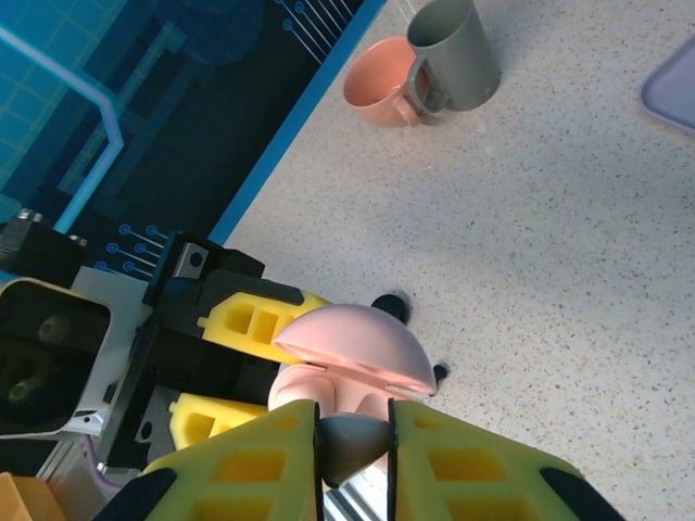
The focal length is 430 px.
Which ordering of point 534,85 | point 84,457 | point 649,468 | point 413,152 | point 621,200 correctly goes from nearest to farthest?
point 649,468
point 621,200
point 534,85
point 413,152
point 84,457

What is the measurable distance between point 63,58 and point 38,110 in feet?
0.26

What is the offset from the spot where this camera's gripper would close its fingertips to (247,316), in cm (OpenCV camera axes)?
(-3.8, -1.6, 5.8)

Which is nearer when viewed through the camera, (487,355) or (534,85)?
(487,355)

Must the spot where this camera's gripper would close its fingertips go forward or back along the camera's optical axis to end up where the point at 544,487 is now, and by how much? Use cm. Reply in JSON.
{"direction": "back", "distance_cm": 3.6}

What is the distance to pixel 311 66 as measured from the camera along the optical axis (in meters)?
0.80

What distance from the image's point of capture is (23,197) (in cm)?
60.0

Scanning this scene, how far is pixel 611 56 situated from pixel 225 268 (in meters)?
0.50

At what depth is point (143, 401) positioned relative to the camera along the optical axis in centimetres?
15.5

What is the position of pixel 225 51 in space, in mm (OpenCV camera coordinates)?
(-204, -352, 695)

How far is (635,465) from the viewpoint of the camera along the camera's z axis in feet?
1.07

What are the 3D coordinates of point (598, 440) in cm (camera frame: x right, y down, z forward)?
(20.4, 14.3, 34.4)

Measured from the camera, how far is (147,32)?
615 millimetres

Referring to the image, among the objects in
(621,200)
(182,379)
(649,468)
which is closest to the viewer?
(182,379)

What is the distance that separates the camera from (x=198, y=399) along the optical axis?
0.14 m

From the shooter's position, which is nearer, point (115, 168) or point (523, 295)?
point (523, 295)

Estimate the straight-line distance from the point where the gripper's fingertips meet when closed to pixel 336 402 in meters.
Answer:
0.03

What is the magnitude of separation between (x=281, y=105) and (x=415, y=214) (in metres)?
0.41

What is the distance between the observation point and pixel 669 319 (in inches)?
13.71

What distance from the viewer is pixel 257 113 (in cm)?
77.4

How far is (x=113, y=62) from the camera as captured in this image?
1.984 ft

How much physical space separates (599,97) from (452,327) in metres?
0.30

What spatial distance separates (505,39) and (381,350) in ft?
1.95

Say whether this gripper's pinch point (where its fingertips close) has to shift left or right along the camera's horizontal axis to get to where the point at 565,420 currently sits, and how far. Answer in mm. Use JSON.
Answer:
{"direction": "right", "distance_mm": 184}

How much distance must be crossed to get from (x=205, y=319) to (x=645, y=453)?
0.35 meters

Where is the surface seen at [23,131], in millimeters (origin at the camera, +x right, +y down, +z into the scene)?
(-444, -181, 573)
